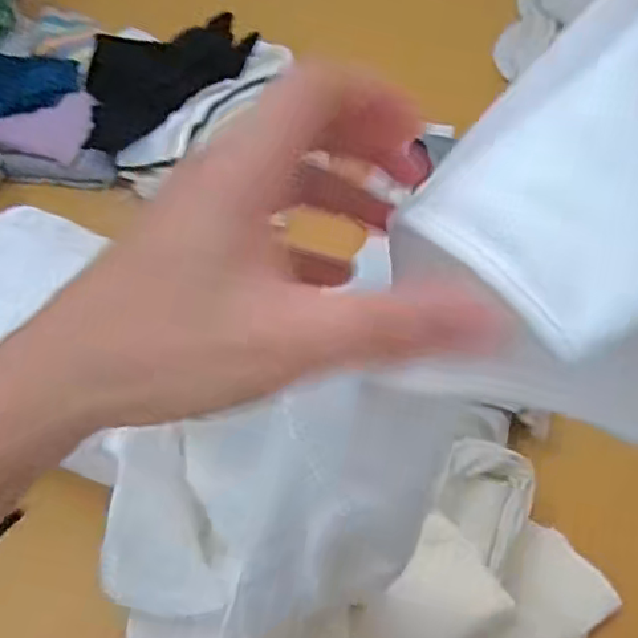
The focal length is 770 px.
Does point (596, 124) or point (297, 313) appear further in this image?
point (596, 124)

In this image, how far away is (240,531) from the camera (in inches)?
28.92

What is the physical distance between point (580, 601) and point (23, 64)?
1184mm

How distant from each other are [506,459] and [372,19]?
1153 mm

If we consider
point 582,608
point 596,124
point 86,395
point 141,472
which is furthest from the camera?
point 582,608

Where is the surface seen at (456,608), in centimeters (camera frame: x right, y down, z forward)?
(13.0, 27.2, 73.8)

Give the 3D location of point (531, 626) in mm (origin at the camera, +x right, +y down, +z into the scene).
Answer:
(216, 312, 794)

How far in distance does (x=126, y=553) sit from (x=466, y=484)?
0.348m

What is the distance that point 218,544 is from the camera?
73.5 centimetres

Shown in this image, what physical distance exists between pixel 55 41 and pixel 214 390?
1.345 m

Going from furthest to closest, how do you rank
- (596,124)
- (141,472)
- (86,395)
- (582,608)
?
(582,608) > (141,472) > (596,124) > (86,395)

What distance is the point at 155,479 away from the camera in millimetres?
721

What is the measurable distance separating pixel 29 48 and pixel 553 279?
4.385 feet

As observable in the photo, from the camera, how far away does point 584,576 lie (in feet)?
2.639

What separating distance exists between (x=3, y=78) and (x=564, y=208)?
4.308 ft

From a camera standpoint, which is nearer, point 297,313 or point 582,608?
point 297,313

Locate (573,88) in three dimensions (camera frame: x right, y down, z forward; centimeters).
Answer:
(7.5, -6.8, 22.2)

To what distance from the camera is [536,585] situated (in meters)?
0.799

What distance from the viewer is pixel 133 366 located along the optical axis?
192 millimetres

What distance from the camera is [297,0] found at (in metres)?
1.638

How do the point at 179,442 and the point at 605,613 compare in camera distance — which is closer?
the point at 179,442

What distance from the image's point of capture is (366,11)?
1.651 m

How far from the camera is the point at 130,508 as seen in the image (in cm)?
72.0
